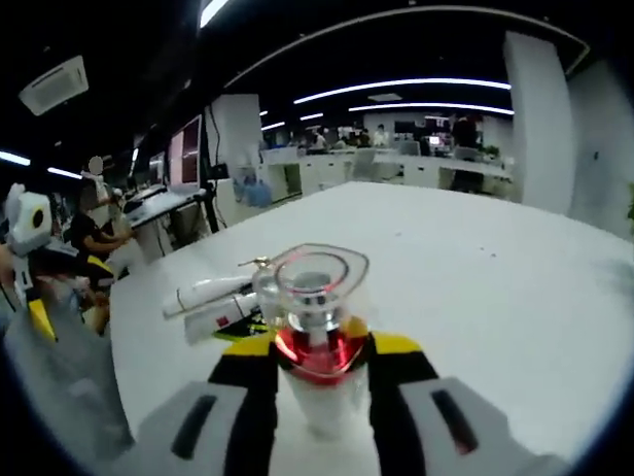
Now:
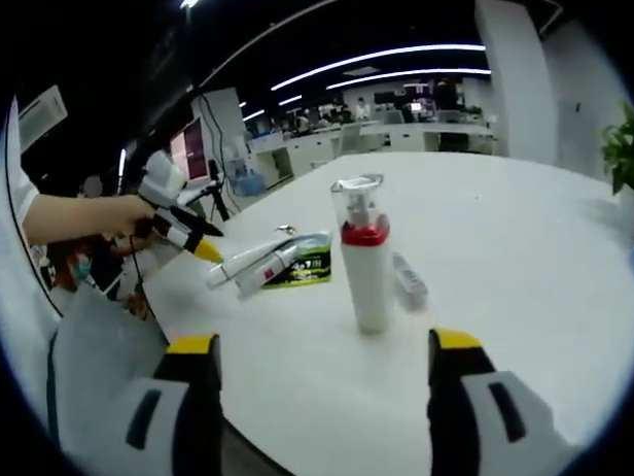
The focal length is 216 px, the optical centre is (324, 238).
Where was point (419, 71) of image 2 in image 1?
[442, 104]
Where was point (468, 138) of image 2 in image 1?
[483, 178]
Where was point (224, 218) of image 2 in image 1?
[213, 230]
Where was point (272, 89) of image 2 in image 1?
[294, 102]
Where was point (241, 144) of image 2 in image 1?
[254, 153]
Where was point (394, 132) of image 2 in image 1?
[409, 163]
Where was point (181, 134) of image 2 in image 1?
[181, 133]
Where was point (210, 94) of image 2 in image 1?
[232, 96]
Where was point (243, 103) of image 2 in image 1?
[264, 112]
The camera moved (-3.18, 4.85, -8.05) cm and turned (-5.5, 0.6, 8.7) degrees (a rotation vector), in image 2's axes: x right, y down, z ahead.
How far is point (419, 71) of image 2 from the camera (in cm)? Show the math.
In image 1: (442, 104)
Lens distortion: too large to triangulate
Estimated depth ≈ 387.1 cm
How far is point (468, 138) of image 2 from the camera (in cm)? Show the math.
In image 1: (483, 178)
Lens distortion: too large to triangulate
Estimated depth ≈ 246.0 cm
